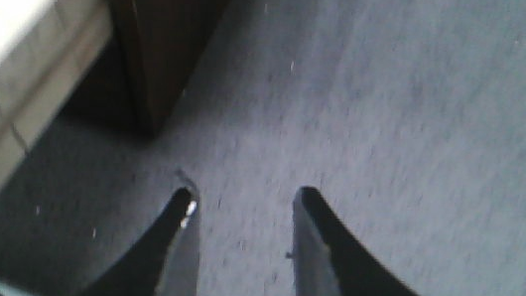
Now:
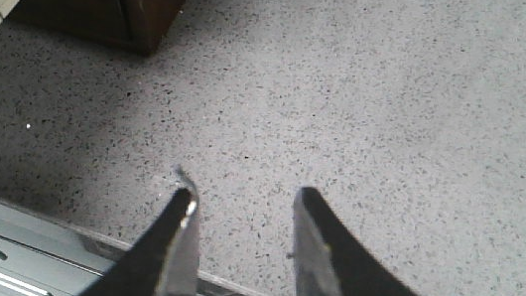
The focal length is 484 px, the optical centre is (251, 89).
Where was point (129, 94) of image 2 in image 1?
[134, 178]
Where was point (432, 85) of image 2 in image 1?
[417, 175]
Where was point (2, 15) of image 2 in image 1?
[26, 146]
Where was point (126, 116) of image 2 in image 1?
[131, 201]
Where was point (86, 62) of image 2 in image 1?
[94, 144]
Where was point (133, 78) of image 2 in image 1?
[138, 162]
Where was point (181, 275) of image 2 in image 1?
on the gripper
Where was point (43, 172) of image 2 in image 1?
[52, 259]
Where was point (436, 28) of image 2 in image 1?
[422, 115]
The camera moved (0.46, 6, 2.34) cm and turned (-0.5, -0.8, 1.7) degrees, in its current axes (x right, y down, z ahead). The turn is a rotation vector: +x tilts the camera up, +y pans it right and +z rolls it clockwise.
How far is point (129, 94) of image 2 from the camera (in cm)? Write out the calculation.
Same point in image 1: (134, 178)
Lens distortion: small
Without the rotation = (134, 178) rotated by (0.5, 0.8, -1.7) degrees = (144, 177)
Parallax in y = 177 − 94 = 83 px
Pixels from centre = 177 − 89 = 88 px
Depth = (focal length × move down − pixels from centre × move ahead) / parallax = (484 × 6 − 88 × 2.34) / 83 = (2904 − 205.92) / 83 = 2698.08 / 83 = 32.5 cm
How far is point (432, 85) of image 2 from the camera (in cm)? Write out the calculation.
Same point in image 1: (417, 175)
Lens distortion: small
Without the rotation = (417, 175) rotated by (0.5, 0.8, -1.7) degrees = (427, 166)
Parallax in y = 166 − 85 = 81 px
Pixels from centre = 166 − 89 = 77 px
Depth = (focal length × move down − pixels from centre × move ahead) / parallax = (484 × 6 − 77 × 2.34) / 81 = (2904 − 180.18) / 81 = 2723.82 / 81 = 33.6 cm
